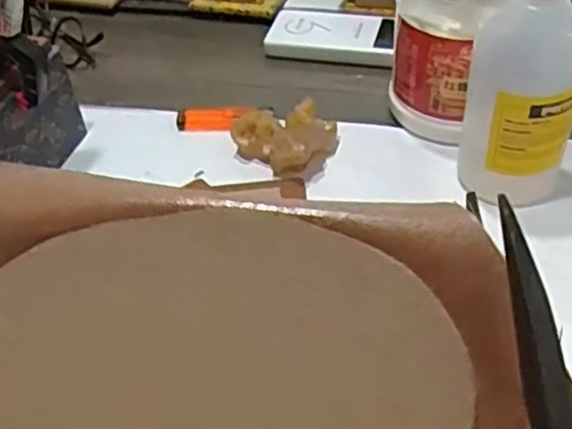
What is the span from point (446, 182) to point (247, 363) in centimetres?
45.4

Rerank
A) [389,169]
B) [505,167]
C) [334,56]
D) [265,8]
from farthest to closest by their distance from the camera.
1. [265,8]
2. [334,56]
3. [389,169]
4. [505,167]

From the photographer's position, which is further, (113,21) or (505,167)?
(113,21)

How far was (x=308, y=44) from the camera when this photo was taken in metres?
0.713

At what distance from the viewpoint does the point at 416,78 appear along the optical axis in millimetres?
596

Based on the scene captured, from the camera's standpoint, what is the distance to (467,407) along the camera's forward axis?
0.141 m

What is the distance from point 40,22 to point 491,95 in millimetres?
517

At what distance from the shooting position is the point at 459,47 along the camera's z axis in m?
0.545

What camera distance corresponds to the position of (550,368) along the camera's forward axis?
13.5 cm

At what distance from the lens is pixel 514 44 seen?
1.580 ft

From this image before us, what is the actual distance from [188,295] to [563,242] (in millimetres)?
429

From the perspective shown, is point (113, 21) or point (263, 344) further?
point (113, 21)

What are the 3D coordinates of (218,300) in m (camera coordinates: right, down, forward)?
(-0.014, 0.018, 0.153)

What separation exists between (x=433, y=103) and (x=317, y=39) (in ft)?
0.588

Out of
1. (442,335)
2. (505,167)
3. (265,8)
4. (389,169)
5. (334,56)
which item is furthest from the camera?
(265,8)

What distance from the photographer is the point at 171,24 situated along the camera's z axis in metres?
0.747

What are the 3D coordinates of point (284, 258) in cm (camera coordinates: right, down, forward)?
(0.0, 0.9, 14.9)

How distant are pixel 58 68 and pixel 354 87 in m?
0.279

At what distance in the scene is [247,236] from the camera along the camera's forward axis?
150mm

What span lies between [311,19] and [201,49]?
0.394 feet

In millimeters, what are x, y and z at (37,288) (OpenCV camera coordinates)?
(-54, 16, 156)

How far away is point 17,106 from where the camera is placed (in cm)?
55.5
